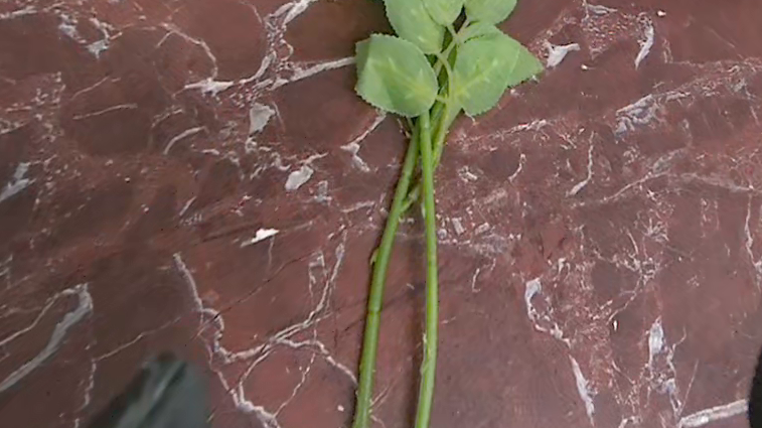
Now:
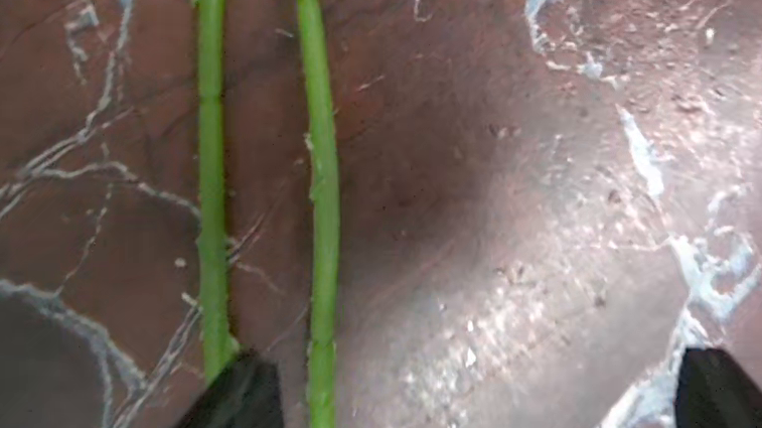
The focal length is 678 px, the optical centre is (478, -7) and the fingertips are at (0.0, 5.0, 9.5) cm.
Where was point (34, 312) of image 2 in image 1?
[260, 425]
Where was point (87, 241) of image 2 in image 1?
[295, 386]
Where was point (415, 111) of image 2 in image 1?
[468, 341]
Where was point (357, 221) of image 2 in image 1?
[436, 400]
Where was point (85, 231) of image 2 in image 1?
[296, 379]
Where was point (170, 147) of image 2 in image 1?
[346, 338]
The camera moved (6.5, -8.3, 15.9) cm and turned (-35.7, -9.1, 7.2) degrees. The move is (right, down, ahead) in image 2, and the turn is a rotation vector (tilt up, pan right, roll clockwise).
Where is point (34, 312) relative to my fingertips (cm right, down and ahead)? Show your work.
Same point in image 1: (260, 425)
Lens distortion: small
Without the rotation = (260, 425) rotated by (35.7, 9.1, -7.2) degrees = (422, -37)
Disparity in x = 422 - 34 = 388 px
Pixels from centre = 422 - 478 = -56 px
Depth = (focal length · move right - pixels from centre · move ahead) / disparity = (678 · 6.5 - (-56) · 15.9) / 388 = (4407 - (-890.4)) / 388 = 5297.4 / 388 = 13.7 cm
Right of the camera ≈ -9.0 cm
Down from the camera ≈ 6.0 cm
From the fingertips = (right, down, depth) - fingertips = (-9.0, 6.0, 13.7) - (0.0, 5.0, 9.5) = (-9.0, 1.0, 4.2) cm
Would closing now pinch that exact spot? no
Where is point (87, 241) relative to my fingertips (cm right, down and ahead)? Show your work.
Same point in image 1: (295, 386)
Lens distortion: small
Without the rotation = (295, 386) rotated by (35.7, 9.1, -7.2) degrees = (444, -67)
Disparity in x = 444 - 87 = 357 px
Pixels from centre = 444 - 478 = -34 px
Depth = (focal length · move right - pixels from centre · move ahead) / disparity = (678 · 6.5 - (-34) · 15.9) / 357 = (4407 - (-540.6)) / 357 = 4947.6 / 357 = 13.9 cm
Right of the camera ≈ -8.0 cm
Down from the camera ≈ 4.8 cm
From the fingertips = (right, down, depth) - fingertips = (-8.0, 4.8, 13.9) - (0.0, 5.0, 9.5) = (-8.0, -0.2, 4.4) cm
Would closing now pinch that exact spot? no
